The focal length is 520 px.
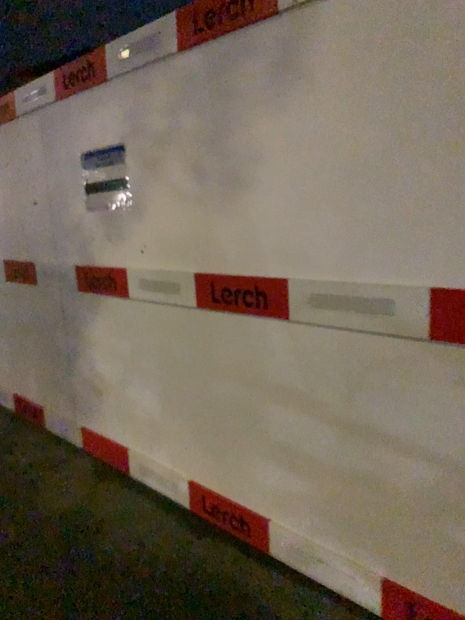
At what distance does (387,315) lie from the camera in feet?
5.08

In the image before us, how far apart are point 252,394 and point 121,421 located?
1.08 m

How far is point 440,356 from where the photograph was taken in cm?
146

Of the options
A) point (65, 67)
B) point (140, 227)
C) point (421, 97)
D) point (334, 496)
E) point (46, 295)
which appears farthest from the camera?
point (46, 295)

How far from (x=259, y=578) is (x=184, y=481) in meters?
0.65

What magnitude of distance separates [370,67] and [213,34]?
68cm

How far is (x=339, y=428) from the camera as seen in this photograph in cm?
177

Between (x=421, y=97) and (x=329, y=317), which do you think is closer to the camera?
(x=421, y=97)

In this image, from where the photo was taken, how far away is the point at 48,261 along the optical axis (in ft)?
10.4

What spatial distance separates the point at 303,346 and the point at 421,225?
600 millimetres

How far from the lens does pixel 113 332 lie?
2.74 meters

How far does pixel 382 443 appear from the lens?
5.44 ft

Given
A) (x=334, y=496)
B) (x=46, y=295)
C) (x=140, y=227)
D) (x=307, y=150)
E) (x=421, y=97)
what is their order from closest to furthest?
(x=421, y=97) < (x=307, y=150) < (x=334, y=496) < (x=140, y=227) < (x=46, y=295)

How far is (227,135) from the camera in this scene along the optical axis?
6.31 ft

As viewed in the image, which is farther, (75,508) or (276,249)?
(75,508)

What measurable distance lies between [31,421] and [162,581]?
6.34 ft

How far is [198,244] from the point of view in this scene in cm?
213

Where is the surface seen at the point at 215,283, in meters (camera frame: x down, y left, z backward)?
(-0.08, 0.06, -2.08)

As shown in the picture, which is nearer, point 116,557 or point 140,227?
point 116,557

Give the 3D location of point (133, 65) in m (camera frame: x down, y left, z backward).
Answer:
(-1.02, 0.42, -2.23)

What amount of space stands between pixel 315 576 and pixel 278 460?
16.9 inches

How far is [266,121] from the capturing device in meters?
1.78

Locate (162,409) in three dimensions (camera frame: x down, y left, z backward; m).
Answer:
(0.52, 0.34, -2.53)
